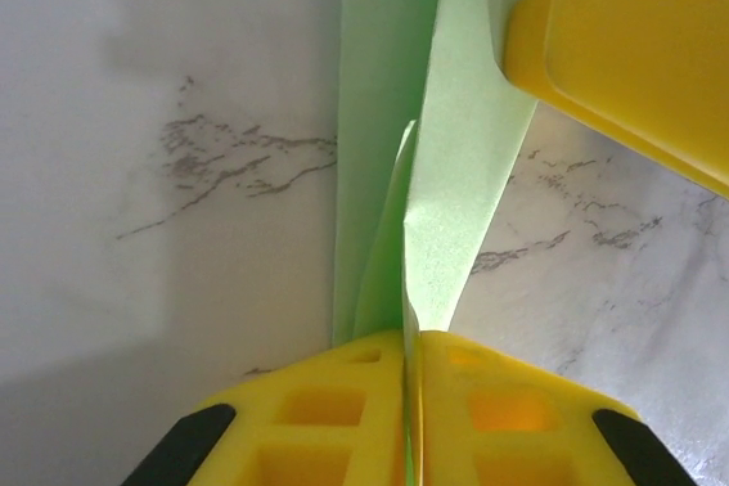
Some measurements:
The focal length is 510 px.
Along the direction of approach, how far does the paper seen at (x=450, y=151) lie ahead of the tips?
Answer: ~1.5 centimetres
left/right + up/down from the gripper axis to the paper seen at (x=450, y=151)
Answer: right 0.6 centimetres; up 3.6 centimetres
